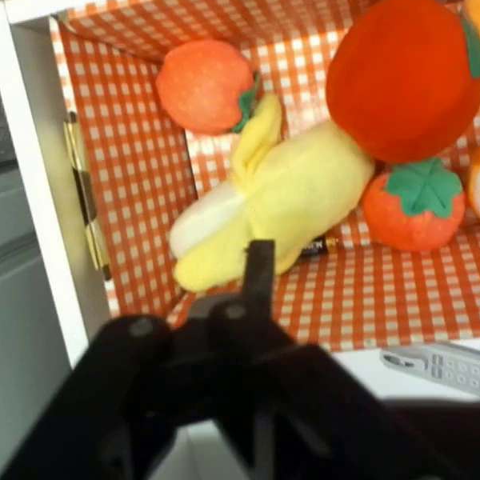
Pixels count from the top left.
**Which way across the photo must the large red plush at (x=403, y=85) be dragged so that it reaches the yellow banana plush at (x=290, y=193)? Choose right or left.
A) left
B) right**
A

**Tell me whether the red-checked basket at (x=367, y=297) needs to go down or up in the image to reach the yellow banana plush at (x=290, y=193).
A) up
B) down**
A

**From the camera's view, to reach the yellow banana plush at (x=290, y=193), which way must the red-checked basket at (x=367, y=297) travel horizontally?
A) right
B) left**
B

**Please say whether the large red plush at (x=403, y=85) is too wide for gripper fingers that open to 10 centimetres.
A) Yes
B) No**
B

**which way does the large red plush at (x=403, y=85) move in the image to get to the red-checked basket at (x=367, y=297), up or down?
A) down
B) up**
A

